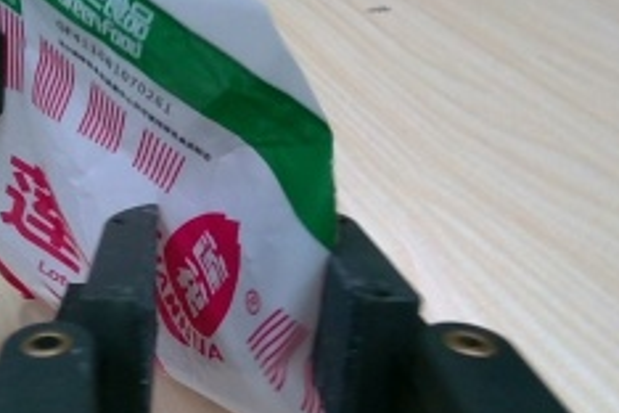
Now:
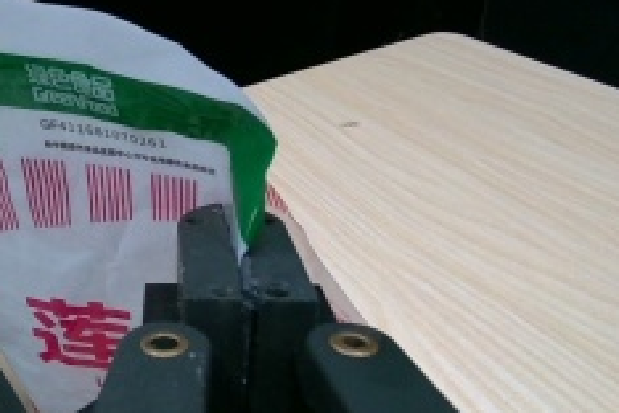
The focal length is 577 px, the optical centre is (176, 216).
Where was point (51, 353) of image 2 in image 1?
moved
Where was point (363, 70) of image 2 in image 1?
out of view
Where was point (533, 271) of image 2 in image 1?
[601, 209]
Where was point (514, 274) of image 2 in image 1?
[577, 213]
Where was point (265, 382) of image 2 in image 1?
on the gripper
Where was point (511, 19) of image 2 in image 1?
out of view
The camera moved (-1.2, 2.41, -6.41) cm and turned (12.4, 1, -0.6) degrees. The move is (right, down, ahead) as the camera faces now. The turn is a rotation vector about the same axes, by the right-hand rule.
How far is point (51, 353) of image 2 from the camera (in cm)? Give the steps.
In image 1: it moved, so can't triangulate
Estimated depth ~ 14.3 cm
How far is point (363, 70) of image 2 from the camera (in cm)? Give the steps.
In image 1: out of view, so can't triangulate
Estimated depth ~ 54.5 cm
